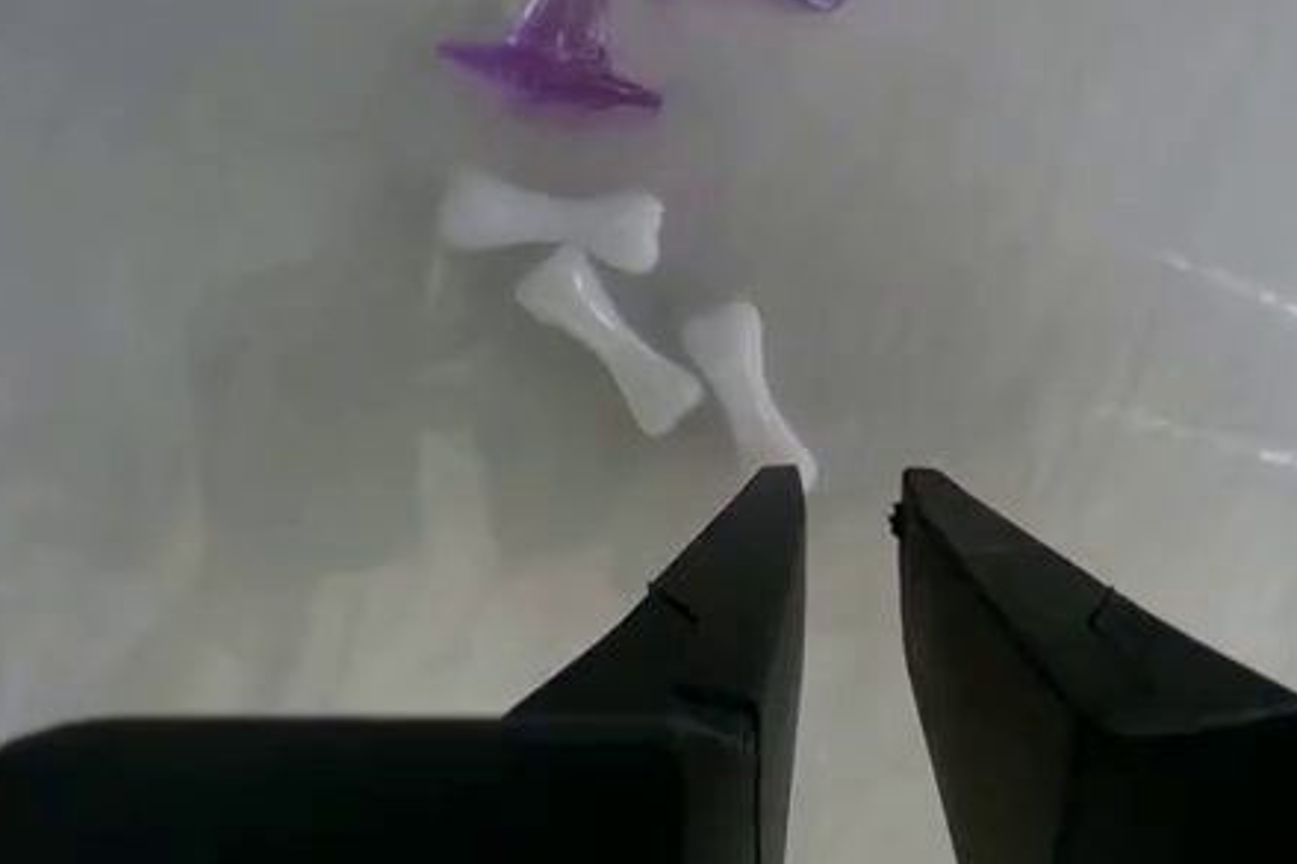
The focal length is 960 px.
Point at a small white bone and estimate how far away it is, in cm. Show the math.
Pixel: (564, 302)
Endpoints: (538, 266), (686, 414)
Size in pixels = √((686 − 538)² + (414 − 266)²) = 209 px
Actual size ≈ 2.5 cm
Distance = focal length × actual size ÷ size in pixels = 960 × 2.5 ÷ 209 = 11.5 cm
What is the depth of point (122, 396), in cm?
10.7
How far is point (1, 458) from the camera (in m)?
0.106
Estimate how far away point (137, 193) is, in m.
0.104
